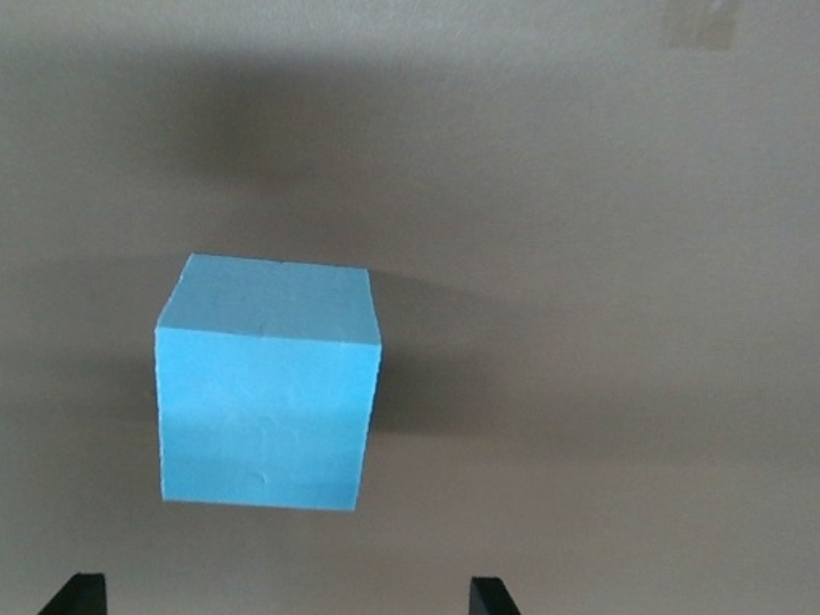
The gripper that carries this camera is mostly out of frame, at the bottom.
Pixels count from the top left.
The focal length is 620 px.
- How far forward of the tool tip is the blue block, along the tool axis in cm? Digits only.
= 1.2
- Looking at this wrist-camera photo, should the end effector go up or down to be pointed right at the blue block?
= up
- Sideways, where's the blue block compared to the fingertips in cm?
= left by 0.7
